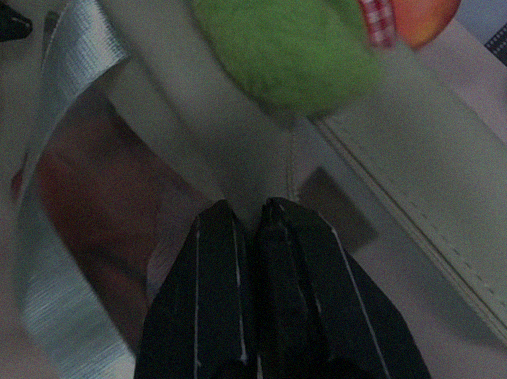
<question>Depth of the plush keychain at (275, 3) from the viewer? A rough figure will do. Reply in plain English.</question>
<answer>9 centimeters, roughly.</answer>
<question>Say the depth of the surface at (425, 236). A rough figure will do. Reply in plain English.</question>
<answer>Close to 12 centimeters.</answer>
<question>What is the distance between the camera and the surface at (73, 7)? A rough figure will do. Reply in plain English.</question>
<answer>The surface at (73, 7) sits about 10 centimeters away.</answer>
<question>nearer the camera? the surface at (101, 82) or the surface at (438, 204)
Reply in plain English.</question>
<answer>The surface at (101, 82) is closest.</answer>
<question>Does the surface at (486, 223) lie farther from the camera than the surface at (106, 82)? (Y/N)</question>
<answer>Y</answer>
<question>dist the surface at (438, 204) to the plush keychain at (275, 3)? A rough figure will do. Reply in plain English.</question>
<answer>My estimate is 7 centimeters.</answer>
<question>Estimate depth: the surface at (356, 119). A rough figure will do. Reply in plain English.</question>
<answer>About 11 centimeters.</answer>
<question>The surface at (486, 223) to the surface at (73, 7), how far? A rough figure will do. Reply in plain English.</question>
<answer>11 centimeters</answer>
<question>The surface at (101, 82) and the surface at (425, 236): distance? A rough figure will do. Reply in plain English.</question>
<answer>Around 9 centimeters.</answer>
